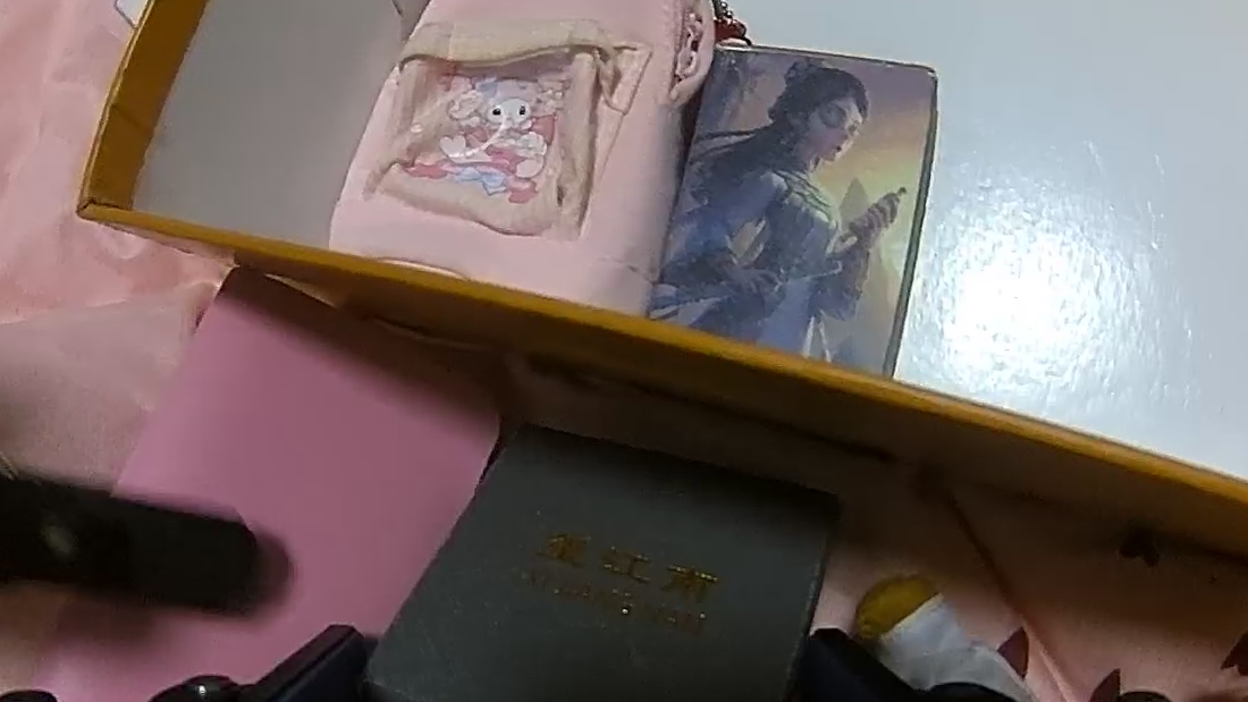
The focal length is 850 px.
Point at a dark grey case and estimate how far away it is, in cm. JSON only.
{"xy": [613, 619], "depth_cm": 12.4}
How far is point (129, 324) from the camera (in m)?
0.23
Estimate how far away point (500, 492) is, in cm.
14.0
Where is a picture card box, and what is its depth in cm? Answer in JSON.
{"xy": [807, 210], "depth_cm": 17.8}
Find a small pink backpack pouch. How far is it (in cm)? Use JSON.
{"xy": [521, 130], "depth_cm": 19.1}
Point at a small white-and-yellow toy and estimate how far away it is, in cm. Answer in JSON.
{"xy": [929, 631], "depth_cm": 15.1}
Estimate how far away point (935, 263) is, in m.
0.18
